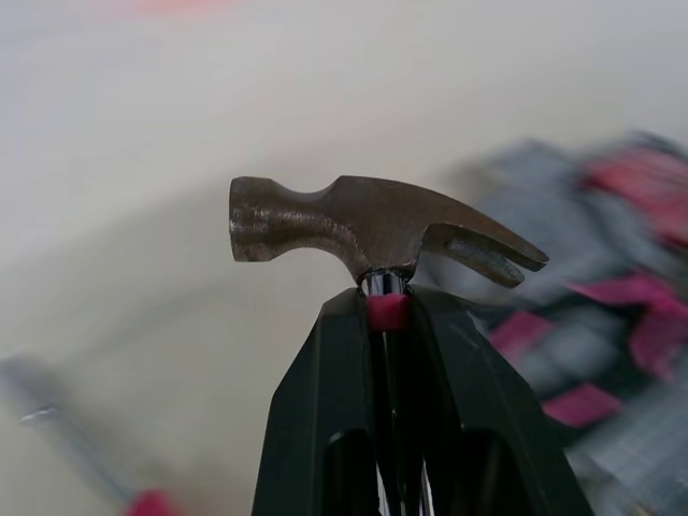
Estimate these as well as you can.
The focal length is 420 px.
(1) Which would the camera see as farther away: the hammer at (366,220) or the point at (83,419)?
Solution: The point at (83,419)
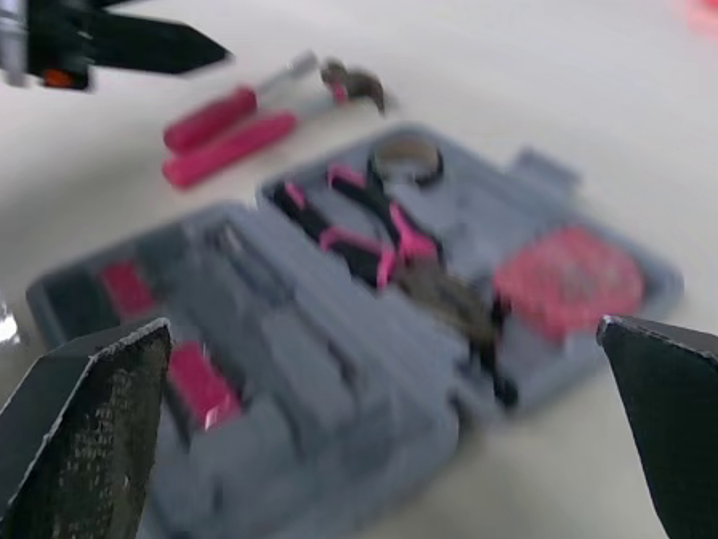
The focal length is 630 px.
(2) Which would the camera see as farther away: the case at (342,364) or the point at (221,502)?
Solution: The case at (342,364)
